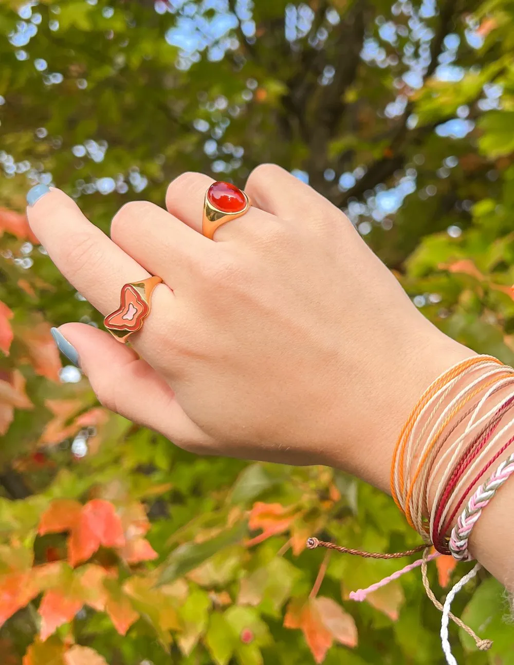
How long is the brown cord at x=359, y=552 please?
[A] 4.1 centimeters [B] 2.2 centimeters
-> [A]
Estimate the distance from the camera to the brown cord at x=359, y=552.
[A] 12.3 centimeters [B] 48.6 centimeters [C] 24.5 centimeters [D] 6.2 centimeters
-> [C]
